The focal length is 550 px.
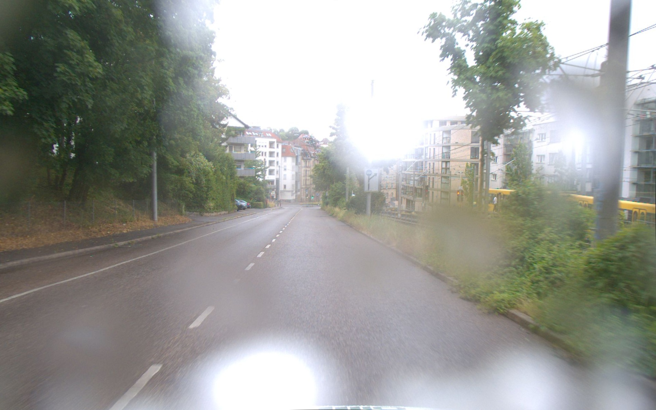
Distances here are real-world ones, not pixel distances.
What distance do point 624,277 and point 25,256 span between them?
13.9 metres

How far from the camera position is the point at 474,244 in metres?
12.5

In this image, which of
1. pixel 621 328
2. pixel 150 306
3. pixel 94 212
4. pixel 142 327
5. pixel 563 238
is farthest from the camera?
pixel 94 212

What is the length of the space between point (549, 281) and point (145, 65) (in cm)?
1434

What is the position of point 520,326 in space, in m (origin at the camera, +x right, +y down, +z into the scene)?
(2.40, 1.53, 7.09)

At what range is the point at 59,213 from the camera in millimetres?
21137

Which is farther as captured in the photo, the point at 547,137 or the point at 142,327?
the point at 547,137

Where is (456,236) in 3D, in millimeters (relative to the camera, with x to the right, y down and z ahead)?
(3128, 847, 13957)

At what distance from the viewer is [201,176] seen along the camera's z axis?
44672 mm

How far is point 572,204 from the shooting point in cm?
1035

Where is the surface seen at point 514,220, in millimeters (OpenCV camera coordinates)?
(3336, 328, 10155)

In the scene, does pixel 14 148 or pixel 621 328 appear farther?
pixel 14 148

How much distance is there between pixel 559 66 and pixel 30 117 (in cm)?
1584

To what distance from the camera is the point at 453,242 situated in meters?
13.6

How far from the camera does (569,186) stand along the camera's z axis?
10.1 meters

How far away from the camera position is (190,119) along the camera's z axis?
73.1ft

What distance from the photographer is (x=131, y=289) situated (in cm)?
958

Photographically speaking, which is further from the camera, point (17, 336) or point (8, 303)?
point (8, 303)

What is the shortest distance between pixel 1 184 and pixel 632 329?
2146cm

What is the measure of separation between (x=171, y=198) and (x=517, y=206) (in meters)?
30.8

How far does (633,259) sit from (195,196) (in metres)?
41.6

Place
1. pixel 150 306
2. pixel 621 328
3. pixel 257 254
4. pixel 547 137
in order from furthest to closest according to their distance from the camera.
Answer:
pixel 547 137, pixel 257 254, pixel 150 306, pixel 621 328

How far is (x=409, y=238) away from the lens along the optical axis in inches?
664
